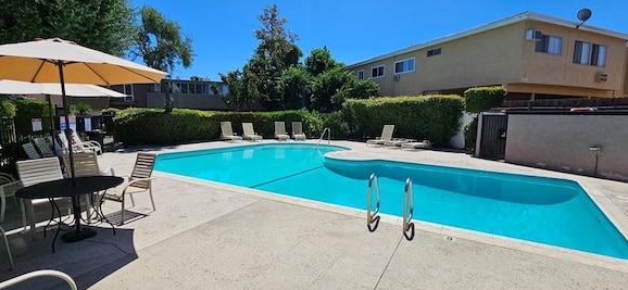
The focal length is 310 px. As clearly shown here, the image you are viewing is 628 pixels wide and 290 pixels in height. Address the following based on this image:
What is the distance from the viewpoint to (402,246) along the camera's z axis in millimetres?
3844

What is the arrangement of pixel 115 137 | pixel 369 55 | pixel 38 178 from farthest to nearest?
pixel 369 55
pixel 115 137
pixel 38 178

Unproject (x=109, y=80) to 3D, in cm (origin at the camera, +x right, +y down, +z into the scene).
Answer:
(-320, -100, 484)

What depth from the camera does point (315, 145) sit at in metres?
16.6

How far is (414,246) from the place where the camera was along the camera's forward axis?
3.85 meters

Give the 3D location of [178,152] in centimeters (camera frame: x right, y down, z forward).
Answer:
(-568, 32, 1302)

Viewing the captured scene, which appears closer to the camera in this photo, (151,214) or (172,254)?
(172,254)

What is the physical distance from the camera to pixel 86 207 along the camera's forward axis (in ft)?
14.6

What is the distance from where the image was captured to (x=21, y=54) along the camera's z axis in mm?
3023

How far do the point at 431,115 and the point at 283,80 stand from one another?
13.4 meters

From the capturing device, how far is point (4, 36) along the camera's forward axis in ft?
26.7

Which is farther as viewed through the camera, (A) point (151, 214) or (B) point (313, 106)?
(B) point (313, 106)

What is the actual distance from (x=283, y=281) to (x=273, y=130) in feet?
56.0

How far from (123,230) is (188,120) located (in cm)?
1308

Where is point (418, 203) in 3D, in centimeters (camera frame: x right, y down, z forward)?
(247, 139, 739)

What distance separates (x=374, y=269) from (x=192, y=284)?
1816 millimetres

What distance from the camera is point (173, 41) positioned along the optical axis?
2653 cm

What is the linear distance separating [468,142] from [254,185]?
9563mm

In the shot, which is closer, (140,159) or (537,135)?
(140,159)

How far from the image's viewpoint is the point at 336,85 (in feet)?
75.4

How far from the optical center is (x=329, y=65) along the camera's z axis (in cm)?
2671

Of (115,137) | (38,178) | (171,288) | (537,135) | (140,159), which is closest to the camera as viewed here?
(171,288)

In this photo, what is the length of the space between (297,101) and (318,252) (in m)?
22.0
